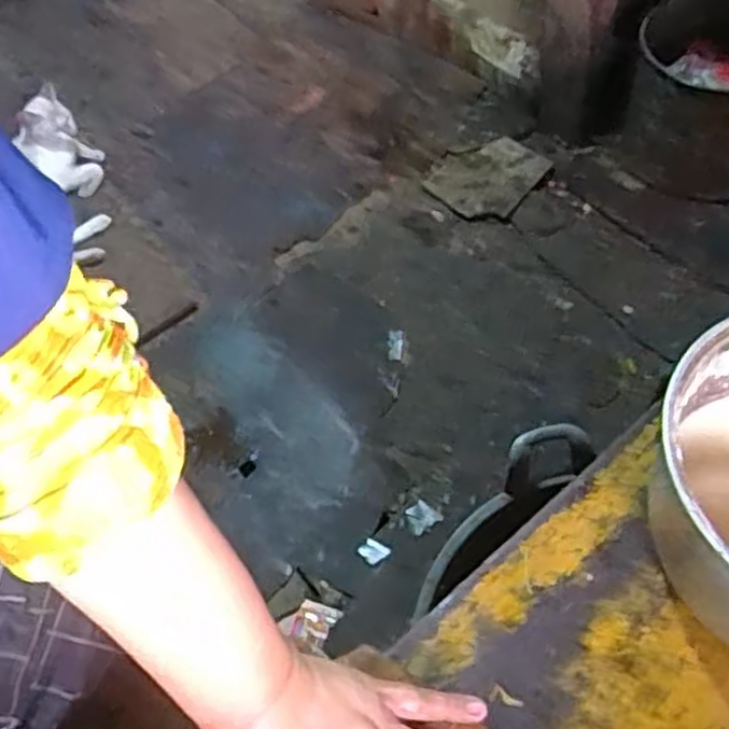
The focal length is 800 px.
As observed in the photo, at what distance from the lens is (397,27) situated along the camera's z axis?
72.12 inches

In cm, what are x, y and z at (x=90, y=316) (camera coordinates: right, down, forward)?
(-11.3, -2.0, 33.3)

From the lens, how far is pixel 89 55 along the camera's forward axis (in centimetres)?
198.5

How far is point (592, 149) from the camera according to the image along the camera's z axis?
5.371ft

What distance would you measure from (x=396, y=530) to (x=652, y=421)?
697 millimetres

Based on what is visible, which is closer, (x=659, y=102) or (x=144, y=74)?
(x=659, y=102)

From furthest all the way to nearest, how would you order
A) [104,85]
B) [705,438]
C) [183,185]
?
[104,85], [183,185], [705,438]

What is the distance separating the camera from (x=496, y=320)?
1438 mm

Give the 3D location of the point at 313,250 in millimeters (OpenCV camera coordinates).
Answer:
(-94, -214, 1492)

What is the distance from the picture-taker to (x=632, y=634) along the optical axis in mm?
474

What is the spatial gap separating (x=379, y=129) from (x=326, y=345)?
0.57 m

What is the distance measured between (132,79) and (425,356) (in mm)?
1055

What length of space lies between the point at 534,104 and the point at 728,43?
1.269 feet

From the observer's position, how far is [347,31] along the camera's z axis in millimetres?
1888

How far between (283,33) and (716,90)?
3.289 feet

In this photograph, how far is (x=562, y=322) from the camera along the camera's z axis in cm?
143.2

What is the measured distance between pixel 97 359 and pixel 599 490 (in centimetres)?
34.0

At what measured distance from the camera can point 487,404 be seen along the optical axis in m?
1.32

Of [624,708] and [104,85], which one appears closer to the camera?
[624,708]

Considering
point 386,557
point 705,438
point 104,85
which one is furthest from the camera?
point 104,85

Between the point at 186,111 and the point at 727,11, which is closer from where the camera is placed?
the point at 727,11

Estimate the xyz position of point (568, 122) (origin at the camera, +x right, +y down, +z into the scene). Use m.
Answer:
(0.425, -0.507, 1.652)

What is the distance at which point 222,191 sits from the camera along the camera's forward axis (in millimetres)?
1566
